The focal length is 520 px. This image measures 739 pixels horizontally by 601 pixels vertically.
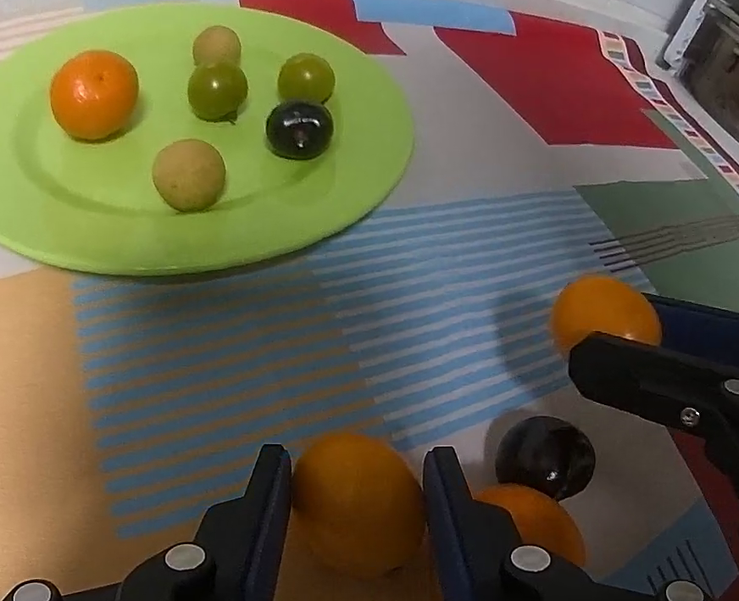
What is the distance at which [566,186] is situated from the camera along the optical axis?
0.893 feet

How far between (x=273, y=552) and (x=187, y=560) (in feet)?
0.063

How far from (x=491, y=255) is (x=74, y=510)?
0.603ft

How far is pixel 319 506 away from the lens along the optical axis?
11.2cm

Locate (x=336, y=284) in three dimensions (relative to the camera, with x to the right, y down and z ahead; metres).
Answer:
(-0.012, -0.006, 0.188)

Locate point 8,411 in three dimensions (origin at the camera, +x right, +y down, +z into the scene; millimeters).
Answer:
(-109, 32, 127)

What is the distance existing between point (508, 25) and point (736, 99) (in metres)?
0.295

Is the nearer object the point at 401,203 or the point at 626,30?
the point at 401,203

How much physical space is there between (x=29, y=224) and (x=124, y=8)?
207 mm

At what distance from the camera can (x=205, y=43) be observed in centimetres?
23.6

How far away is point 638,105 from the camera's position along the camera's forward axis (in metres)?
0.404

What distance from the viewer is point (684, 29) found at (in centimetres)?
48.2

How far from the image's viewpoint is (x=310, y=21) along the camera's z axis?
12.40 inches

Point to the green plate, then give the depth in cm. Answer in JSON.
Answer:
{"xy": [363, 177], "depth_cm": 20.5}

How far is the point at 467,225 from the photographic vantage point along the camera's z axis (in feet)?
0.746

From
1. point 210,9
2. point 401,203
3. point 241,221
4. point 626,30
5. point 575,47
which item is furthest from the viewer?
point 626,30

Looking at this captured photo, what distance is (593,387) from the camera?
0.424 feet

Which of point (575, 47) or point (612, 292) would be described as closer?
point (612, 292)
